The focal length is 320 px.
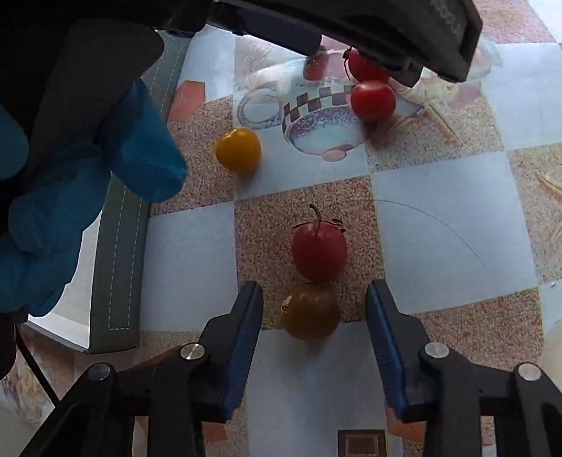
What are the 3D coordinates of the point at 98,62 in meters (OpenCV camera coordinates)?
(-0.038, -0.033, 0.052)

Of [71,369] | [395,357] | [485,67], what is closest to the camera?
[395,357]

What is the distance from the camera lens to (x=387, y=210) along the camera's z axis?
0.429 ft

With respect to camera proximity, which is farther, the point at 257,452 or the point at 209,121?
the point at 209,121

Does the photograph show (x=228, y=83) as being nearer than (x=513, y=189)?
No

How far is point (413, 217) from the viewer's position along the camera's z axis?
127mm

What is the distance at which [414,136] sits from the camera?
133 mm

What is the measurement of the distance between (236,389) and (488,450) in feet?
0.35

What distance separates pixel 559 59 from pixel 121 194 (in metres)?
0.25

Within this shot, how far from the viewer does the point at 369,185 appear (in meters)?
0.14

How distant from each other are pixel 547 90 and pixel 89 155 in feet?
0.63

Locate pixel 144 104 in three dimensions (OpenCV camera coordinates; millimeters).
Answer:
(-32, -28, 66)

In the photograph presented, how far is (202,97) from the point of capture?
0.18 m

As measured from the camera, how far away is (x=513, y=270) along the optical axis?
0.350ft

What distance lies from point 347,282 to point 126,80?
0.11 metres

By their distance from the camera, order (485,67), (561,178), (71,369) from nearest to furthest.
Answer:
(561,178)
(485,67)
(71,369)

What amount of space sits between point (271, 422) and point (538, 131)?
0.599ft

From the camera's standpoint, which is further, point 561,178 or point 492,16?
point 492,16

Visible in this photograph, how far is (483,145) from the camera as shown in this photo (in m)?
0.12

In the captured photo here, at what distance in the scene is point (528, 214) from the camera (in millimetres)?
108

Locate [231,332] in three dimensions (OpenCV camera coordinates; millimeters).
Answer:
(-14, 29, 88)

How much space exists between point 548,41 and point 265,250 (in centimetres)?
20.0

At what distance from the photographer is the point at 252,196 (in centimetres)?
15.3
